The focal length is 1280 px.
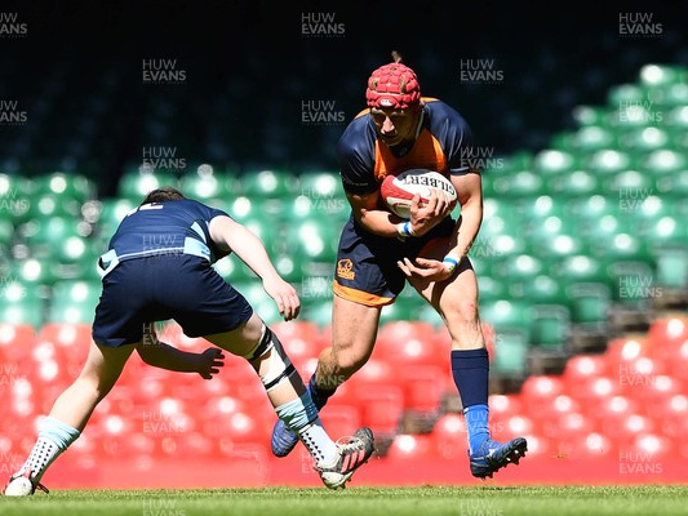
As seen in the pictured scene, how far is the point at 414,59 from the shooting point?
53.6 ft

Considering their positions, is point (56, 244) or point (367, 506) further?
point (56, 244)

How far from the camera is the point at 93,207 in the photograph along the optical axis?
13743 millimetres

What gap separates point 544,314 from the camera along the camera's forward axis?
35.5 ft

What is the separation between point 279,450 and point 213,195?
670 cm

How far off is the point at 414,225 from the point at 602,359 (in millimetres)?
4682

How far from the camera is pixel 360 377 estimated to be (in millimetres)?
10072

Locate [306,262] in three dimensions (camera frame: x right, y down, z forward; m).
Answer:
(-0.35, 0.04, 11.90)

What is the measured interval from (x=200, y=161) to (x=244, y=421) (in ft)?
18.1

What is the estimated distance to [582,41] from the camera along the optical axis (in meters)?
15.9

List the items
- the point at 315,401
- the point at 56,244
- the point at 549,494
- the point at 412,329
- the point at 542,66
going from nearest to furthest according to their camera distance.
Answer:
the point at 549,494 < the point at 315,401 < the point at 412,329 < the point at 56,244 < the point at 542,66

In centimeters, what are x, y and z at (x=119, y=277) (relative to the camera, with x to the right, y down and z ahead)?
(-102, 9, 582)

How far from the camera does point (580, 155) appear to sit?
1379cm

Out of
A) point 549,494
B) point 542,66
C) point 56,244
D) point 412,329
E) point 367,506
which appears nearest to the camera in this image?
point 367,506

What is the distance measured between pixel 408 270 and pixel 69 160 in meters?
9.00

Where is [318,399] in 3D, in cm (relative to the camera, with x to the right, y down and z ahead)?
(-15, 80, 727)

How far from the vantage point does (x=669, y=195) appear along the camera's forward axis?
12387 millimetres

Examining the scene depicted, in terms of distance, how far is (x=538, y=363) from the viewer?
1060 cm

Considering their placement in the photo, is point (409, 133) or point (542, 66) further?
point (542, 66)

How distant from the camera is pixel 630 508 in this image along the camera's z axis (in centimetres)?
469

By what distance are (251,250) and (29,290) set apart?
683 centimetres

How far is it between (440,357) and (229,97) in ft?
22.2
